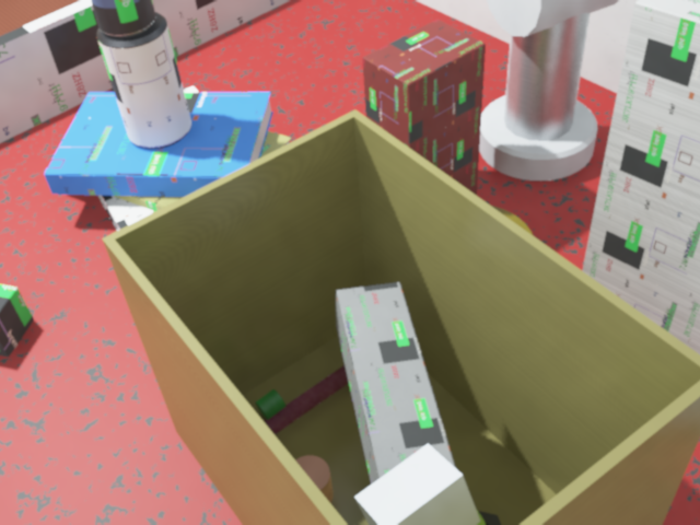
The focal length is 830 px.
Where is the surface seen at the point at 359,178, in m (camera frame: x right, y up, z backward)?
(0.007, 0.063, -0.625)

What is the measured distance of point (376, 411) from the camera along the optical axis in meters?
0.508

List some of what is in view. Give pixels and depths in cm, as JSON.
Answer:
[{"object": "cap", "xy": [270, 404], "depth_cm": 64.7}, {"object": "can", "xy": [148, 85], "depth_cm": 77.2}, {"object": "box", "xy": [431, 96], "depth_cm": 71.5}, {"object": "book", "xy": [162, 171], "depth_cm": 80.2}]

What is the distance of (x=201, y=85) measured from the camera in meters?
1.022

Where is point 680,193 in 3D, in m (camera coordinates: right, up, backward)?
(0.228, 0.048, -0.586)

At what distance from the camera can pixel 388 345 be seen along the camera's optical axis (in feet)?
1.781

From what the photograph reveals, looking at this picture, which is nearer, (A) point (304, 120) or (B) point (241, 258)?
(B) point (241, 258)

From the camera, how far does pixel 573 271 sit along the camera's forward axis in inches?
18.50

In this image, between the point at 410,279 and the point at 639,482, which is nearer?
the point at 639,482

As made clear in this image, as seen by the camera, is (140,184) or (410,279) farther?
(140,184)

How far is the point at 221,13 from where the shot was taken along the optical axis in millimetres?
1088

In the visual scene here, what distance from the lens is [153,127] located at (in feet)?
2.639

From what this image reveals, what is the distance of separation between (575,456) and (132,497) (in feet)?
1.080

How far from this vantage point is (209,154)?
815mm

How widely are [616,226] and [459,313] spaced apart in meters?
0.148

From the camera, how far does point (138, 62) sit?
0.753m

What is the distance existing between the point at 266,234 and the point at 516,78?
1.139 ft

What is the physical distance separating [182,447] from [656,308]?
39.2 centimetres
